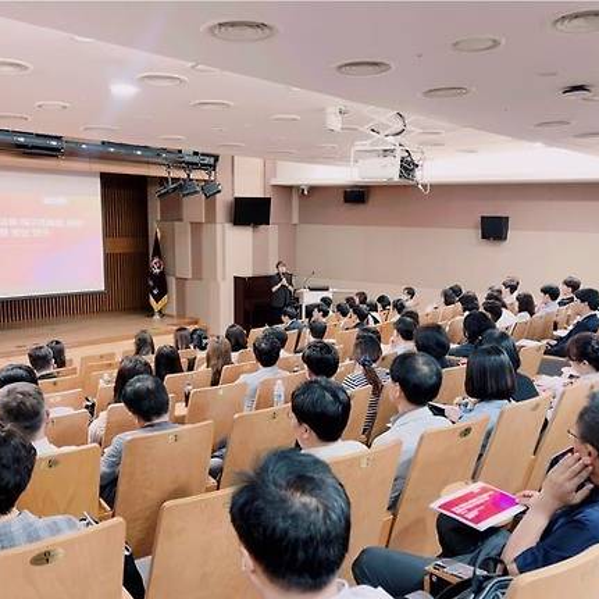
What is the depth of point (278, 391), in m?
4.402
